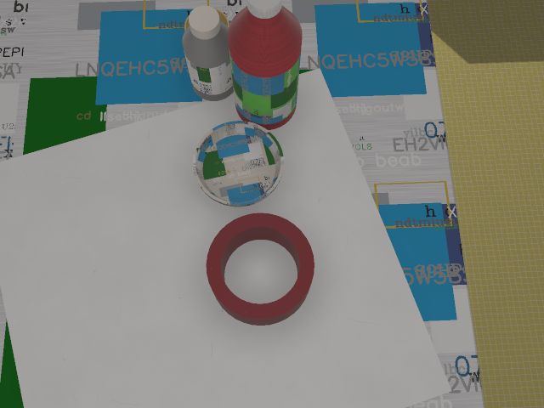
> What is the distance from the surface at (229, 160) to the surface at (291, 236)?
126 millimeters
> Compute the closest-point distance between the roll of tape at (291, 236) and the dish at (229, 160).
19 millimeters
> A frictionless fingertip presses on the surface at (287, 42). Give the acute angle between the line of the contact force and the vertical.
60 deg
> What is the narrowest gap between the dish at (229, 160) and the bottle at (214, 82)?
40 millimeters
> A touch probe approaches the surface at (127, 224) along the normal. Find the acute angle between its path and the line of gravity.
0 deg
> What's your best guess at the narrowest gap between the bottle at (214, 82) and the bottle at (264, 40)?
4 millimeters
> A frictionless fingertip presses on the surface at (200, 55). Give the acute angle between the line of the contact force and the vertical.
61 deg
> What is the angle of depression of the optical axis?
71 deg
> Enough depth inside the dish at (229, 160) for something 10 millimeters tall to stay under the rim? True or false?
true
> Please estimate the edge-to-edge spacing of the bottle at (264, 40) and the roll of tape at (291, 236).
113 millimeters
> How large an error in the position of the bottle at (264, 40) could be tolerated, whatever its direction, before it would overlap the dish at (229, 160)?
4 millimeters
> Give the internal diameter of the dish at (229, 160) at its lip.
91 millimeters
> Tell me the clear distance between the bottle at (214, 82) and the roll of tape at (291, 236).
156 millimeters
